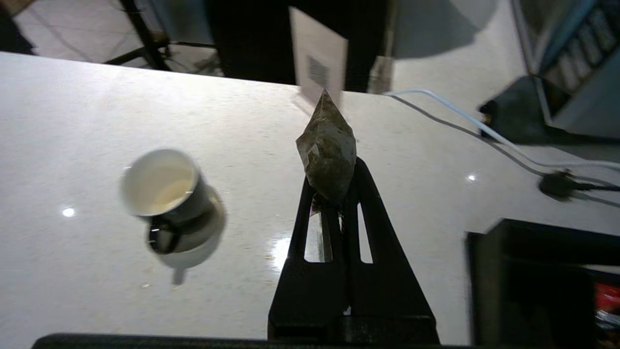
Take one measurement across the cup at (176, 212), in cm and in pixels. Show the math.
Real span ≈ 13.0 cm
Endpoints: (143, 155), (197, 246)
Span in pixels = √((197 − 143)² + (246 − 155)²) = 106 px
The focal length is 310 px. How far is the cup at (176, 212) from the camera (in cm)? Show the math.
Depth = focal length × real span ÷ span in pixels = 310 × 13.0 ÷ 106 = 38.0 cm
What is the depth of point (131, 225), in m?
0.425
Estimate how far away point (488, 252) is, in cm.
33.4
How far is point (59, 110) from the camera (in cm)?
54.9
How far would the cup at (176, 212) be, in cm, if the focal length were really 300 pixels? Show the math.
Depth = focal length × real span ÷ span in pixels = 300 × 13.0 ÷ 106 = 36.8 cm
